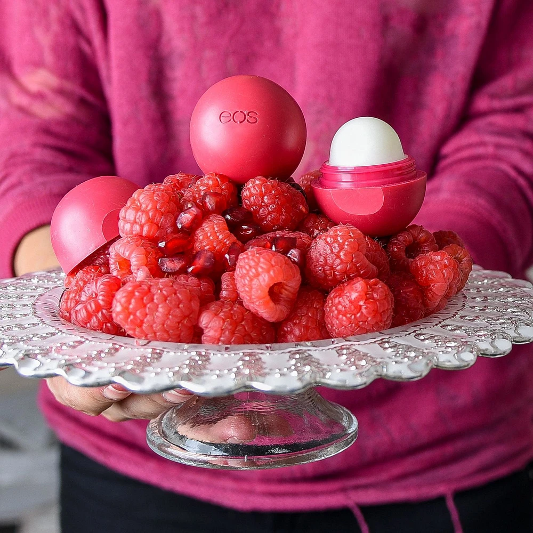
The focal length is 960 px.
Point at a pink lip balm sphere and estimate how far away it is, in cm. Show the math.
Location: (248, 129)
Endpoints: (191, 120), (305, 139)
Apparent span = sqrt((305 - 191)^2 + (139 - 120)^2) = 116 px
Physical span ≈ 4.0 cm
Distance = focal length * physical span / apparent span = 960 * 4.0 / 116 = 33.1 cm
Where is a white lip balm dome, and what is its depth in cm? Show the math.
Location: (365, 144)
Endpoints: (331, 146), (400, 141)
Apparent span = sqrt((400 - 331)^2 + (146 - 141)^2) = 69 px
Physical span ≈ 2.4 cm
Distance = focal length * physical span / apparent span = 960 * 2.4 / 69 = 33.4 cm
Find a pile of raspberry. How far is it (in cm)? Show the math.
Location: (255, 267)
Endpoints: (69, 274), (469, 271)
Apparent span = sqrt((469 - 69)^2 + (274 - 271)^2) = 400 px
Physical span ≈ 12.7 cm
Distance = focal length * physical span / apparent span = 960 * 12.7 / 400 = 30.5 cm
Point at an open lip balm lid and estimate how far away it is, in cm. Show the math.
Location: (88, 218)
Endpoints: (57, 260), (119, 178)
Apparent span = sqrt((119 - 57)^2 + (260 - 178)^2) = 103 px
Physical span ≈ 3.6 cm
Distance = focal length * physical span / apparent span = 960 * 3.6 / 103 = 33.6 cm
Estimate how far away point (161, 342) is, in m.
0.28
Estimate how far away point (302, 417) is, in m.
0.33
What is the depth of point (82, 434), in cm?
43.2
